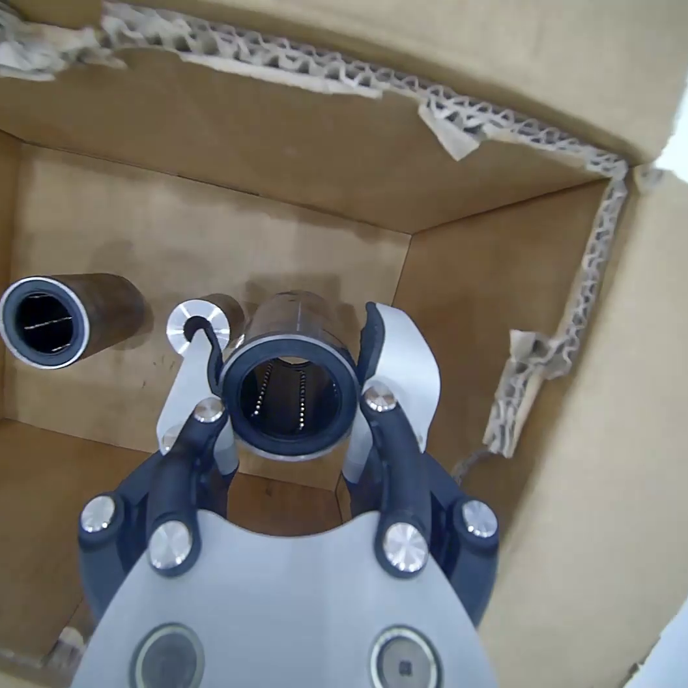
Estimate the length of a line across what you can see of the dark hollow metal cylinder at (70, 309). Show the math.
Physical span ≈ 4.9 cm
Edge pixels: (69, 274), (73, 362)
Apparent span = √((73 − 69)² + (362 − 274)²) = 88 px
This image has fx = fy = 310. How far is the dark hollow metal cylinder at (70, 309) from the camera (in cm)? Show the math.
Distance = focal length × physical span / apparent span = 310 × 4.9 / 88 = 17.3 cm
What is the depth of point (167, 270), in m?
0.225
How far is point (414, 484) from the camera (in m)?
0.069
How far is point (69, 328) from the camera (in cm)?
19.0
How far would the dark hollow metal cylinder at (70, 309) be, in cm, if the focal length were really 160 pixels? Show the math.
Distance = focal length × physical span / apparent span = 160 × 4.9 / 88 = 8.9 cm
